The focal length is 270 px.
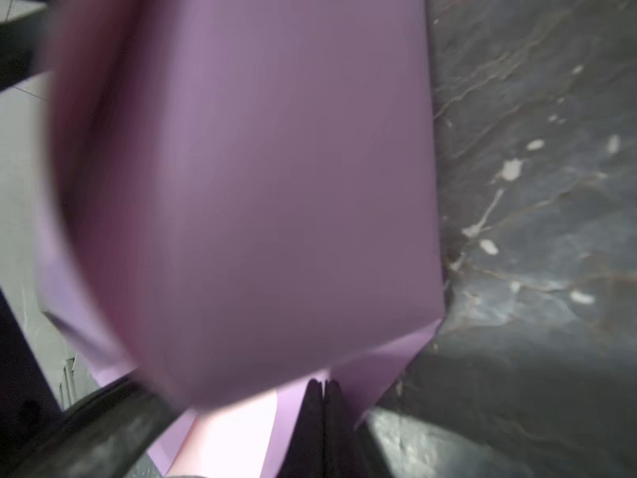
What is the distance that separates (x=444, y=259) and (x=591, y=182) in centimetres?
3.7

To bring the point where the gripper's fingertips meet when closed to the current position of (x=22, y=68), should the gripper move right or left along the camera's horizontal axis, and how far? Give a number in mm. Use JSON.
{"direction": "left", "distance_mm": 95}

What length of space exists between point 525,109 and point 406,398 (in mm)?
84

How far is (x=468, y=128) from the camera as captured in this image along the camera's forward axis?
0.081 m

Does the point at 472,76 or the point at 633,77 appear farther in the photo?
the point at 472,76

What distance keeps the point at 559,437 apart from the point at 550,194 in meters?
0.052

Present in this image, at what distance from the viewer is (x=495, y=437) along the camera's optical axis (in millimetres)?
64

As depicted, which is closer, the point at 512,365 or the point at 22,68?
the point at 512,365

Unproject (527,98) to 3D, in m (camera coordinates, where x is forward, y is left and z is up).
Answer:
(0.071, -0.057, 0.036)

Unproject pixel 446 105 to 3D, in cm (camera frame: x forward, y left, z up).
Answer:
(8.7, -4.2, 4.1)

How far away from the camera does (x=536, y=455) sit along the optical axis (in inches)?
2.30

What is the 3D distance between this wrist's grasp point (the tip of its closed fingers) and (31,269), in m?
0.654

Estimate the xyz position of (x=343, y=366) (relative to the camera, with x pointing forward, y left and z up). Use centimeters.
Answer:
(9.6, -0.9, -4.3)

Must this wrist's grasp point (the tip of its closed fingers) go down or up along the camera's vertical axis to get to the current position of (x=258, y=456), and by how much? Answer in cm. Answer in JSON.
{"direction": "down", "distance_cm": 3.8}

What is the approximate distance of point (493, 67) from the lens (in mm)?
79

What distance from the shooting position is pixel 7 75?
8.8 cm

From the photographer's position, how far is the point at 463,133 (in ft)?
0.268

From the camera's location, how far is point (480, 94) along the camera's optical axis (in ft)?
0.263

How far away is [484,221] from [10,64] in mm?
152

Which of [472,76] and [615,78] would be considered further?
[472,76]

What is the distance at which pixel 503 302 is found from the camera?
6.7 centimetres

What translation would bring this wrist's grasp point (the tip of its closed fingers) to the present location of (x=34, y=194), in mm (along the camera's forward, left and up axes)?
(397, 507, 125)

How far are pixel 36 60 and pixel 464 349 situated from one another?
0.498 ft

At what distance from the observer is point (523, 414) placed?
61mm
